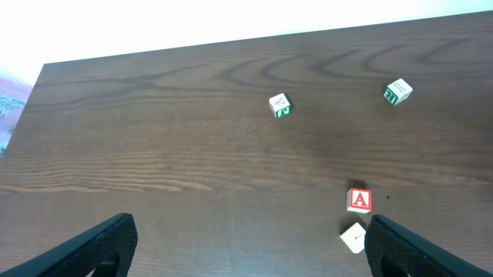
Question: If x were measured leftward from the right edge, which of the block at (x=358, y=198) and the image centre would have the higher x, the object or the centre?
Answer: the centre

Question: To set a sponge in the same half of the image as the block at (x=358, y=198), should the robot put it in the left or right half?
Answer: right

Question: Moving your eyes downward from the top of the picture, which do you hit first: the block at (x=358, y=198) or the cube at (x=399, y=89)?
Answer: the cube

